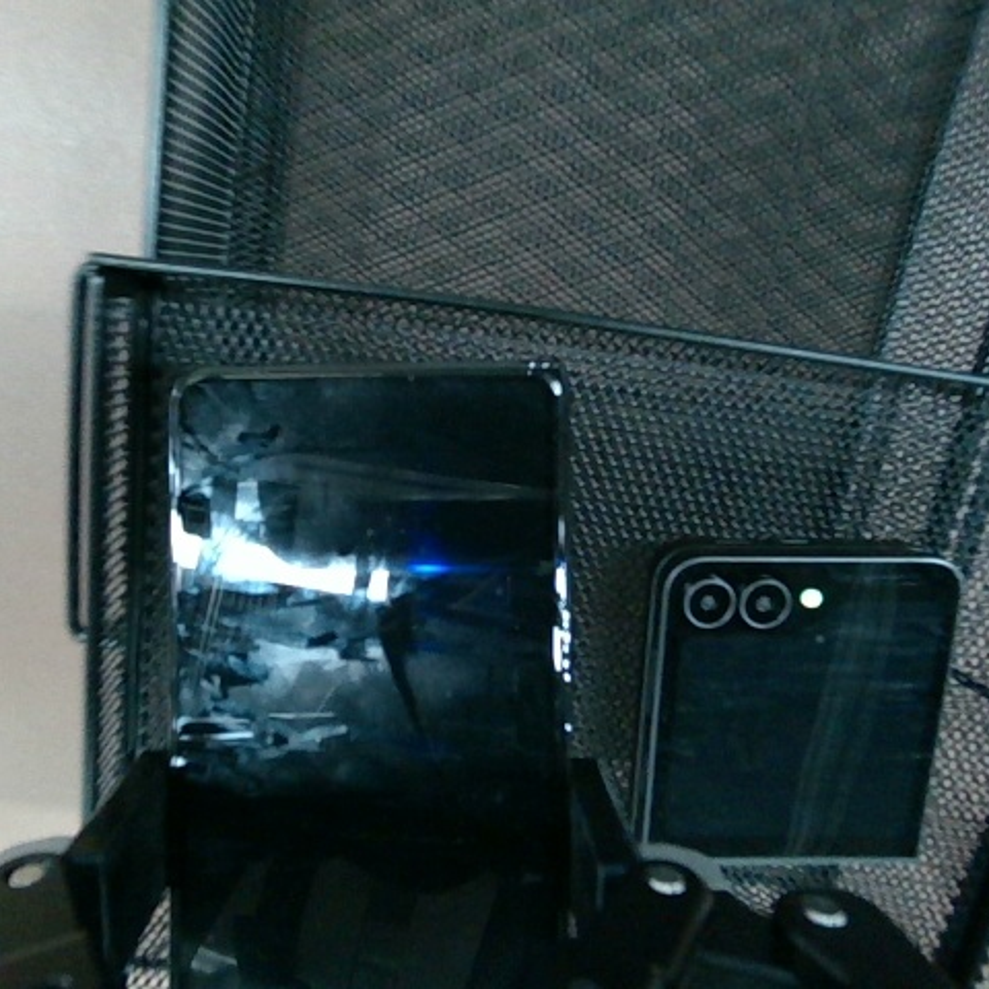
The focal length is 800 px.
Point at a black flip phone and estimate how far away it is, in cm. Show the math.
Position in the image: (798, 654)
Edge pixels: (645, 690), (939, 713)
Size in the image = √((939 - 645)² + (713 - 690)²) = 295 px
True size ≈ 7.2 cm
Distance from the camera = focal length · true size / size in the image = 800 · 7.2 / 295 = 19.5 cm
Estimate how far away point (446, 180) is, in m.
0.292
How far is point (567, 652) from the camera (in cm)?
14.8
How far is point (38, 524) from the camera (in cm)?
32.2
